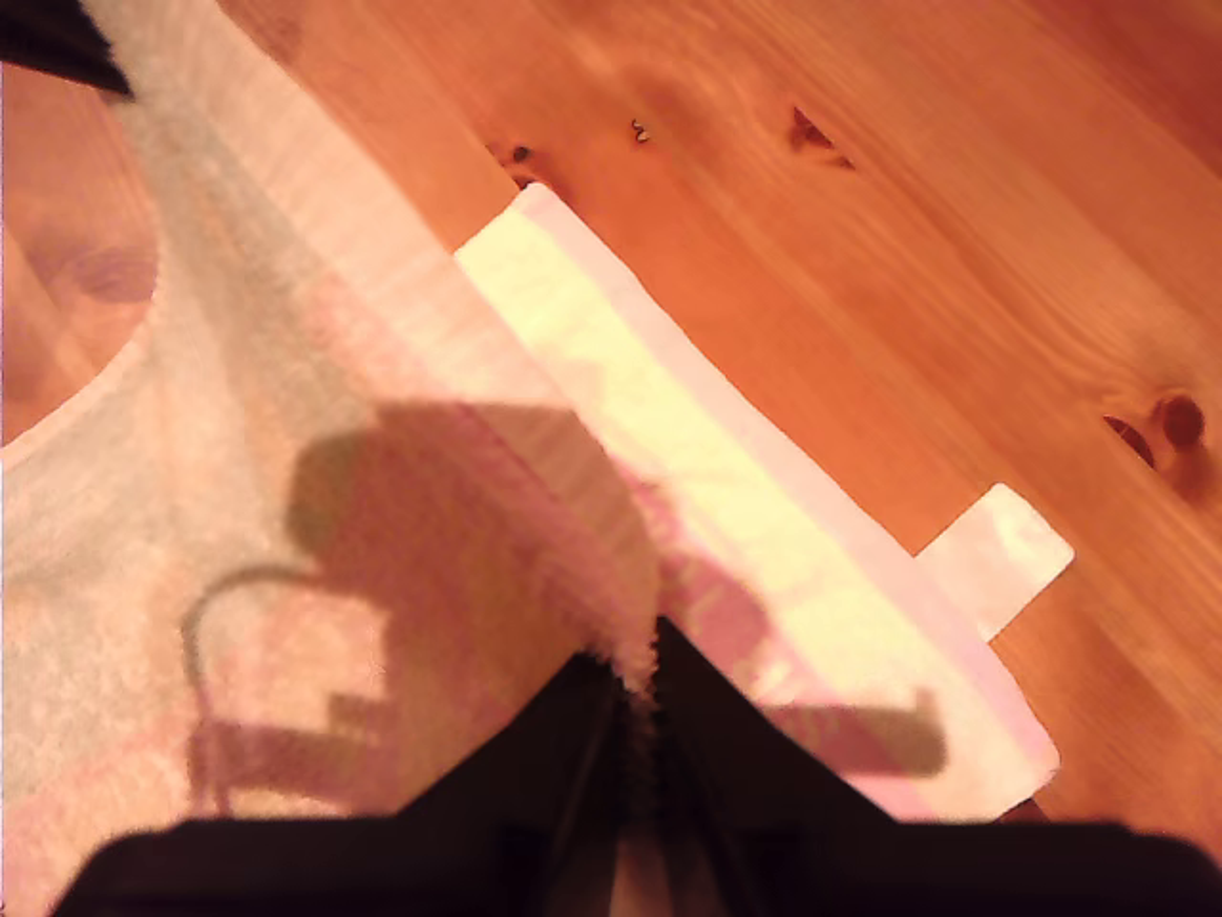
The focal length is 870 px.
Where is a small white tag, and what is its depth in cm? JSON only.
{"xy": [993, 554], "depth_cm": 24.4}
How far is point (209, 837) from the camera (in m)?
0.06
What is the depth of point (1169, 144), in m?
0.29
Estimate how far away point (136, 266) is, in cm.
26.9
